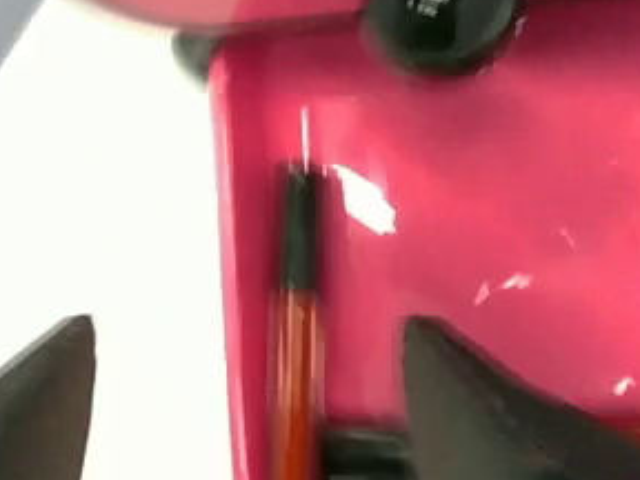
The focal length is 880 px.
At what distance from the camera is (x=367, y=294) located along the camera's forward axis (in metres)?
0.259

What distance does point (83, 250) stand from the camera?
0.383m

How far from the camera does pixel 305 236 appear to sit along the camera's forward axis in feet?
0.831

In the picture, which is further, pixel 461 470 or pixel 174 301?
pixel 174 301

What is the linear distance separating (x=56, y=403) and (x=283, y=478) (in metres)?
0.147

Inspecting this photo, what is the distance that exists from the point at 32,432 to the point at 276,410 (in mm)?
154

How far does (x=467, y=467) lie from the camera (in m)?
0.100

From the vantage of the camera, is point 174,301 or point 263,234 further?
point 174,301

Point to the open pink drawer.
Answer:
[601,176]

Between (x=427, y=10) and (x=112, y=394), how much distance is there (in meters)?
0.247

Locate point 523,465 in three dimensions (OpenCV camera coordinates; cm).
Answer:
(1.9, 2.1, 8.3)

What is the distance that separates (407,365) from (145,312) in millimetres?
244

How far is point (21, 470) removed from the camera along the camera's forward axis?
9.5 centimetres

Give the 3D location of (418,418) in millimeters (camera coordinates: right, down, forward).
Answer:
(14, 26, 128)

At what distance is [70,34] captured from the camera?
0.413 metres

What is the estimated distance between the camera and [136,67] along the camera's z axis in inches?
15.37

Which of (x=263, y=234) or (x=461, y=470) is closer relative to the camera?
(x=461, y=470)

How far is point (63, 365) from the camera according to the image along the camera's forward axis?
11.8cm
